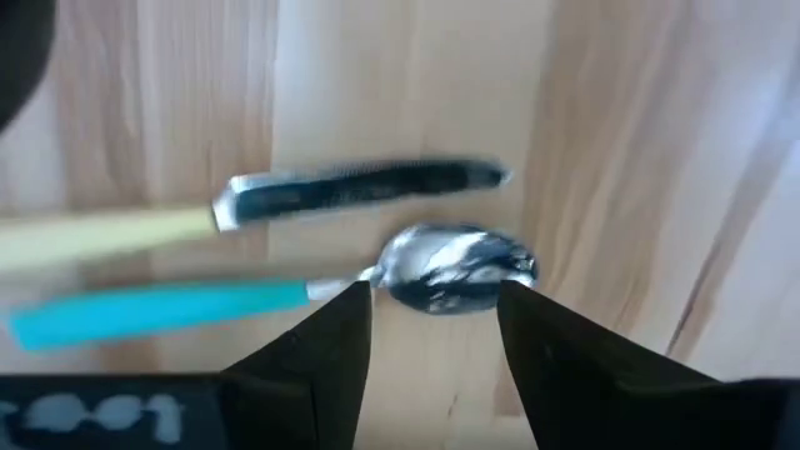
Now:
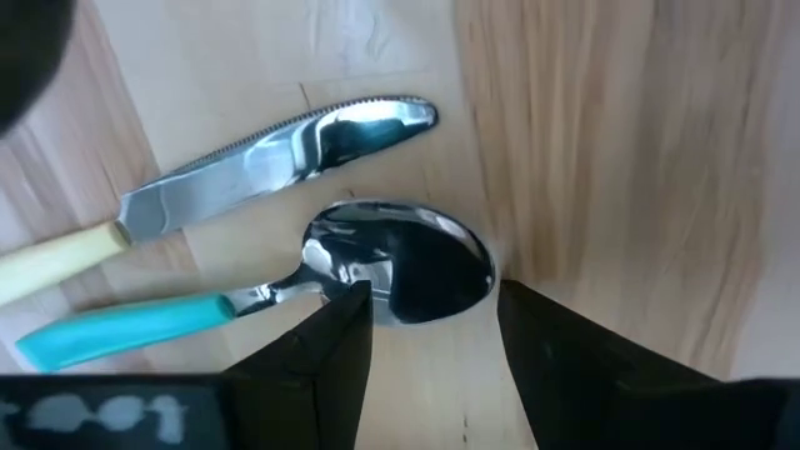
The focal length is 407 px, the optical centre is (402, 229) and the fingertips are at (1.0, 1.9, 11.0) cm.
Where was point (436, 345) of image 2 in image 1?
[455, 337]
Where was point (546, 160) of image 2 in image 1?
[560, 215]
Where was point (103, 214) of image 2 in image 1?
[186, 194]
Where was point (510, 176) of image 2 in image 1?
[538, 221]
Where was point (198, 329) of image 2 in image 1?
[256, 312]
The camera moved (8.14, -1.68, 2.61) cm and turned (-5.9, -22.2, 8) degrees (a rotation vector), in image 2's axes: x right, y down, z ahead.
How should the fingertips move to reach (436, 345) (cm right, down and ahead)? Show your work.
Match in image 1: (455, 337)
Lens distortion: small
Corrected for the turn = (455, 337) rotated by (5.9, 22.2, -8) degrees = (644, 284)
Disparity in x = 644 − 436 = 208 px
Pixels from centre = 644 − 402 = 242 px
Depth = (focal length × move right − pixels from centre × move ahead) ÷ disparity = (407 × 8.14 − 242 × 2.61) ÷ 208 = (3312.98 − 631.62) ÷ 208 = 2681.36 ÷ 208 = 12.9 cm
Right of the camera = (x − centre x) × depth ÷ focal length = (436 − 402) × 12.9 ÷ 407 = 1.1 cm
Down from the camera = (y − centre y) × depth ÷ focal length = (345 − 229) × 12.9 ÷ 407 = 3.7 cm
Offset = (right, down, depth) − fingertips = (1.1, 3.7, 12.9) − (1.0, 1.9, 11.0) = (0.1, 1.8, 1.9) cm
Between the fingers? no
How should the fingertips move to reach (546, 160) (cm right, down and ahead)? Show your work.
Match in image 1: (560, 215)
Lens distortion: small
Corrected for the turn = (560, 215) rotated by (5.9, 22.2, -8) degrees = (782, 120)
Disparity in x = 782 − 546 = 236 px
Pixels from centre = 782 − 402 = 380 px
Depth = (focal length × move right − pixels from centre × move ahead) ÷ disparity = (407 × 8.14 − 380 × 2.61) ÷ 236 = (3312.98 − 991.8) ÷ 236 = 2321.18 ÷ 236 = 9.8 cm
Right of the camera = (x − centre x) × depth ÷ focal length = (546 − 402) × 9.8 ÷ 407 = 3.5 cm
Down from the camera = (y − centre y) × depth ÷ focal length = (160 − 229) × 9.8 ÷ 407 = -1.7 cm
Offset = (right, down, depth) − fingertips = (3.5, -1.7, 9.8) − (1.0, 1.9, 11.0) = (2.5, -3.6, -1.2) cm
Between the fingers? no
